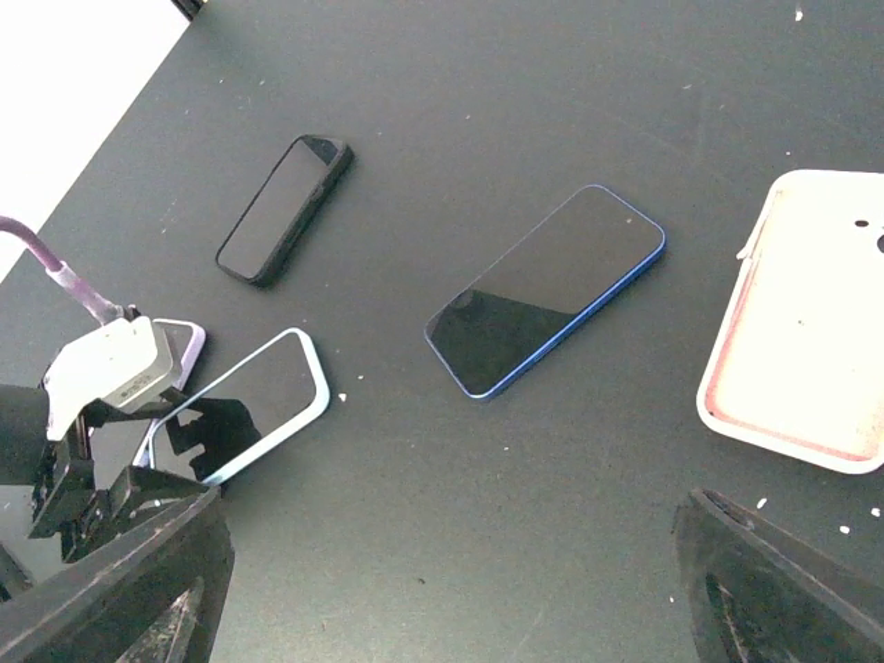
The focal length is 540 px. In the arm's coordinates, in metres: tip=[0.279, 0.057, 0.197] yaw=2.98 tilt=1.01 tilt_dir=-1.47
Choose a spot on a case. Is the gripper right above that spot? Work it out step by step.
Case: at (793, 379)
Spot straight below the gripper: (610, 589)
Offset right in the picture ≈ 0.096 m
Offset up in the picture ≈ 0.087 m
Picture right, in the arm's axes = (cos(yaw), sin(yaw)) = (cos(2.98), sin(2.98)) = (-0.987, 0.161)
Picture up, in the arm's axes = (-sin(yaw), cos(yaw)) = (-0.161, -0.987)
Move = offset right · picture right + offset up · picture up = 0.096 · (-0.987, 0.161) + 0.087 · (-0.161, -0.987) = (-0.109, -0.070) m
New position = tip + move = (0.279, 0.057) + (-0.109, -0.070) = (0.170, -0.013) m
Distance to move = √((-0.109)² + (-0.070)²) = 0.130 m
Lined up (within 0.02 m)? 0.130 ≥ 0.02, so no
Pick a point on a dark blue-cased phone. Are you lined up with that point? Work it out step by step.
Dark blue-cased phone: at (597, 242)
Spot straight below the gripper: (610, 589)
Offset right in the picture ≈ 0.020 m, ignoring height (the point only appears left of the landing spot because of the viewpoint)
Offset up in the picture ≈ 0.189 m
Picture right, in the arm's axes = (cos(yaw), sin(yaw)) = (cos(2.98), sin(2.98)) = (-0.987, 0.161)
Picture up, in the arm's axes = (-sin(yaw), cos(yaw)) = (-0.161, -0.987)
Move = offset right · picture right + offset up · picture up = 0.020 · (-0.987, 0.161) + 0.189 · (-0.161, -0.987) = (-0.050, -0.183) m
New position = tip + move = (0.279, 0.057) + (-0.050, -0.183) = (0.229, -0.126) m
Distance to move = √((-0.050)² + (-0.183)²) = 0.190 m
Lined up (within 0.02 m)? 0.190 ≥ 0.02, so no
